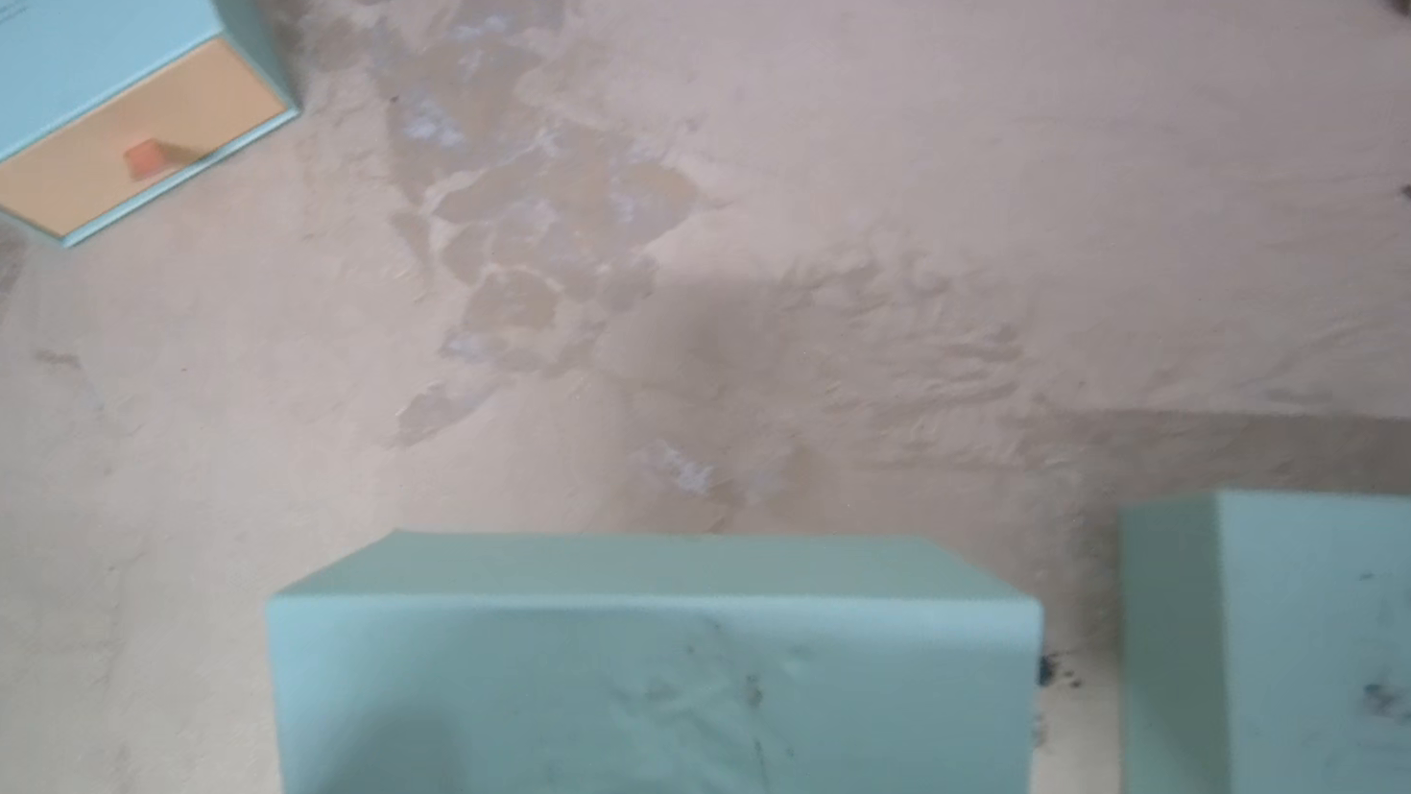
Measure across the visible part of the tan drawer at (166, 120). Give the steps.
Physical size ≈ 8.8 cm
Endpoints: (9, 211), (254, 71)
Apparent size = √((254 − 9)² + (211 − 71)²) = 282 px
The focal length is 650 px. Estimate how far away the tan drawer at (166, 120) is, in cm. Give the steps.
Distance from the camera = focal length × physical size ÷ apparent size = 650 × 8.8 ÷ 282 = 20.3 cm
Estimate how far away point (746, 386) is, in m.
0.194
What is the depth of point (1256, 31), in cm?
19.2
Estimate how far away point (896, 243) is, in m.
0.195
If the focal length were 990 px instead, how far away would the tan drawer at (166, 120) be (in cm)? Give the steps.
Distance from the camera = focal length × physical size ÷ apparent size = 990 × 8.8 ÷ 282 = 30.9 cm
